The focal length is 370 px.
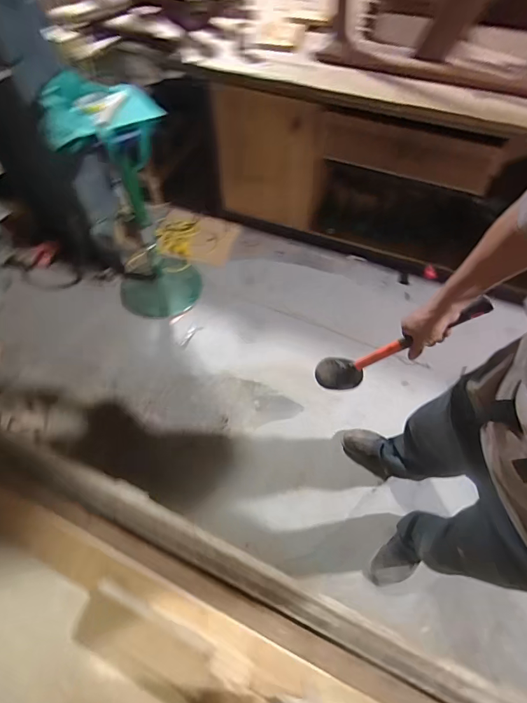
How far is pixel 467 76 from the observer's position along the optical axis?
1.329m

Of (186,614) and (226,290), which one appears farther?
(226,290)

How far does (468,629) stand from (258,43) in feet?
7.207

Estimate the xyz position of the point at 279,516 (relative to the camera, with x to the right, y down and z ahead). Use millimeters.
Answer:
(55, 562, 1274)

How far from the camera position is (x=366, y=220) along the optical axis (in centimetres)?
187.8

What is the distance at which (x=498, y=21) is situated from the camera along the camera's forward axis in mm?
1504

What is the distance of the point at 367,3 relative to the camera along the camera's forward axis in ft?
5.036

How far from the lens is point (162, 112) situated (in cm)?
122.1

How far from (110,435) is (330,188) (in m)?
1.494

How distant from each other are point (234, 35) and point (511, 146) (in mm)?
1159

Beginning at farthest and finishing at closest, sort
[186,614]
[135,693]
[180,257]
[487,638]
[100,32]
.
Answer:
[180,257], [100,32], [487,638], [186,614], [135,693]

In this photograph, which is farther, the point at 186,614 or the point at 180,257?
the point at 180,257

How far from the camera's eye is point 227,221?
2213 millimetres

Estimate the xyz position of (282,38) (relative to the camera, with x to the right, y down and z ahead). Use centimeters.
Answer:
(7.9, -127.7, 152.8)

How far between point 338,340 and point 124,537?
118.3cm

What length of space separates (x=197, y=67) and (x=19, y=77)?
638mm

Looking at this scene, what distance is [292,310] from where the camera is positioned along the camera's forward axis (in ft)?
6.130

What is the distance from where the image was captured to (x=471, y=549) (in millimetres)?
692

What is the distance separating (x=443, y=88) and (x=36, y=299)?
1.925 m

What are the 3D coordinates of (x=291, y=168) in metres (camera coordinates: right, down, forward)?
(0.133, -0.861, 1.761)

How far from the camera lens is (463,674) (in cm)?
76.8

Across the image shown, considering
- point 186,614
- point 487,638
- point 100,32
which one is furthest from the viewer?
point 100,32

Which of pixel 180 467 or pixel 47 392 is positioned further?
pixel 47 392
